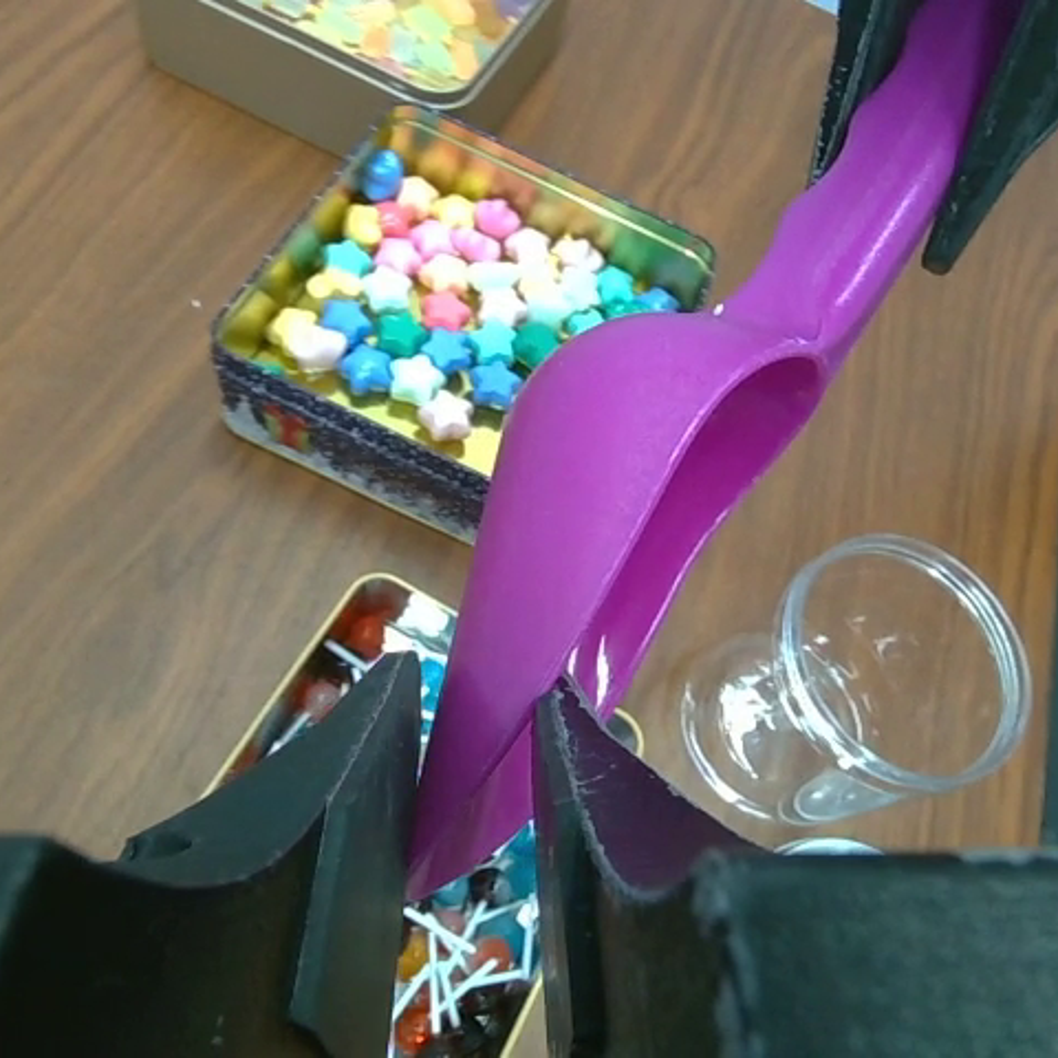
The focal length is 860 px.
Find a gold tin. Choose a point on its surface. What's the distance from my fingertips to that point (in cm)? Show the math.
Where the fingertips would meet: at (475, 678), depth ≈ 14.8 cm
Gold tin: at (316, 67), depth ≈ 40.6 cm
Forward = object depth - fingertip depth = 40.6 - 14.8 = 25.8 cm
Right of the fingertips ≈ -9.1 cm
Down from the fingertips ≈ -24.8 cm
Total distance = sqrt(forward^2 + right^2 + down^2) = sqrt(25.8^2 + (-9.1)^2 + (-24.8)^2) = 36.9 cm
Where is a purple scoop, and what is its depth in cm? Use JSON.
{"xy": [589, 541], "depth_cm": 12.8}
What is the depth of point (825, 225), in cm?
16.5
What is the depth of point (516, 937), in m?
0.29
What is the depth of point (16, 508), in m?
0.33
